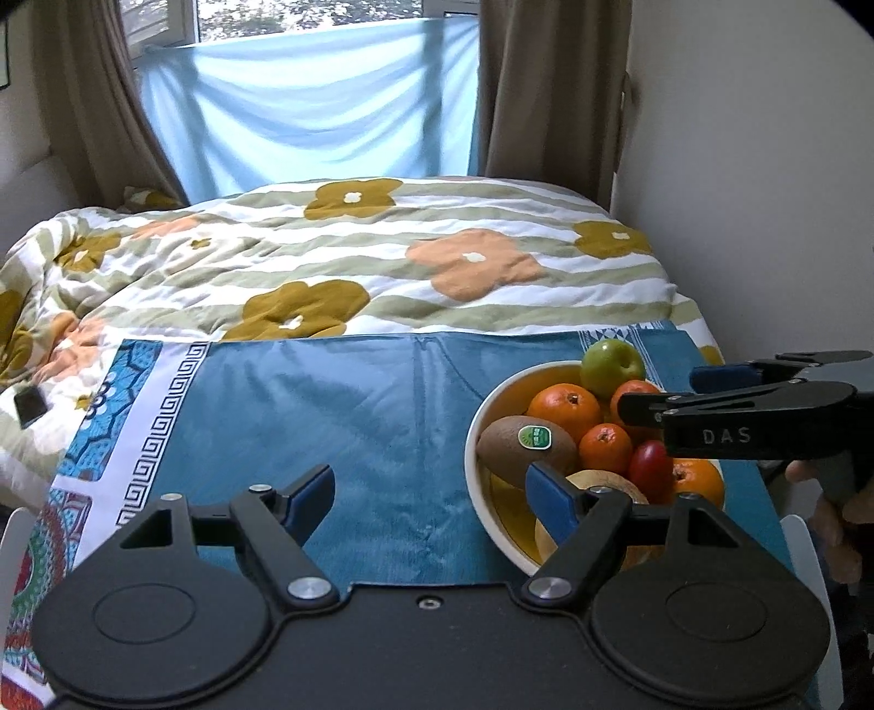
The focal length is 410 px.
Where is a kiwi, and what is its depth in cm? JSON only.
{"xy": [502, 449], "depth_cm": 24.9}
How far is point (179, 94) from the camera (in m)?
1.05
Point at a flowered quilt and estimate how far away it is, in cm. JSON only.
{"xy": [508, 257], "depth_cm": 86.2}
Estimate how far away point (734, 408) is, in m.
0.13
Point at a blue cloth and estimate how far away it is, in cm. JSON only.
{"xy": [375, 99], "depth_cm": 122.4}
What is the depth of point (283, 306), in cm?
74.4
